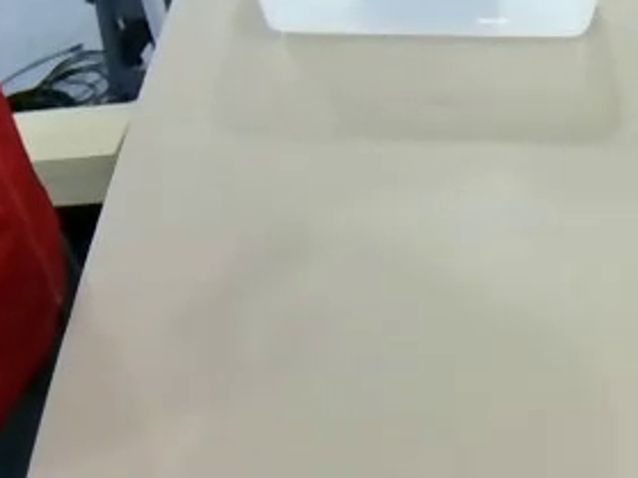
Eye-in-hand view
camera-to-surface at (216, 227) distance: 24.0 in
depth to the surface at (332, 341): 21.1 in
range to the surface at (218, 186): 25.0 in
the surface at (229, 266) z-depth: 23.1 in
